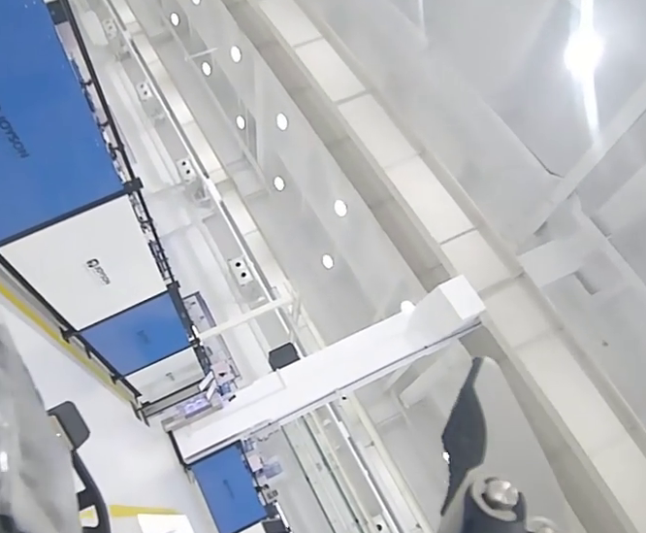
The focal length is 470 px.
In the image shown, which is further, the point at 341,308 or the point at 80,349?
the point at 341,308

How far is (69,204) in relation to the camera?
8.985ft

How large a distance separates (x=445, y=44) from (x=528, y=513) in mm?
6955

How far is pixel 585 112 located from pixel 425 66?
2139mm

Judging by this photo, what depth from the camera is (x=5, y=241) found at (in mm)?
2693

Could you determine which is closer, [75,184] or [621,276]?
[75,184]

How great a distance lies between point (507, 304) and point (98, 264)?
511.2cm

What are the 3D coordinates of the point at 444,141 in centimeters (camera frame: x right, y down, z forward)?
(159.8, -164.9, 690.1)

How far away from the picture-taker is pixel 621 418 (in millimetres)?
6005

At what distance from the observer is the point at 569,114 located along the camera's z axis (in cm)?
548.9

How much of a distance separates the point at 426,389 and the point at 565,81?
4702mm

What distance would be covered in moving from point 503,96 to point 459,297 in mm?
2370

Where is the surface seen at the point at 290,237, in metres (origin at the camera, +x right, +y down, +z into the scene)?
(-0.595, -0.521, 8.742)

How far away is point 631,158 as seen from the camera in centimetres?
523.6

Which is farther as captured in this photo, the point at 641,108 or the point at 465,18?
the point at 465,18

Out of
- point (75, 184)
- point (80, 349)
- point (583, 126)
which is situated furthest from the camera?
point (583, 126)

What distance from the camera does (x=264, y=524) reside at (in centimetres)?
579.3

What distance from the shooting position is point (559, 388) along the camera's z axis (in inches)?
236.26

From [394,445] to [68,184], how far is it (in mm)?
7046

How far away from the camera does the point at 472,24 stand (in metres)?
5.959

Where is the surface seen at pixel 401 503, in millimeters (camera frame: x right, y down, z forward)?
(1361, 3993, 7634)

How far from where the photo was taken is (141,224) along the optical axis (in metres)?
3.181

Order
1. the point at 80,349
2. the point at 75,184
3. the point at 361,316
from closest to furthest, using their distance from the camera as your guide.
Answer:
the point at 75,184 → the point at 80,349 → the point at 361,316
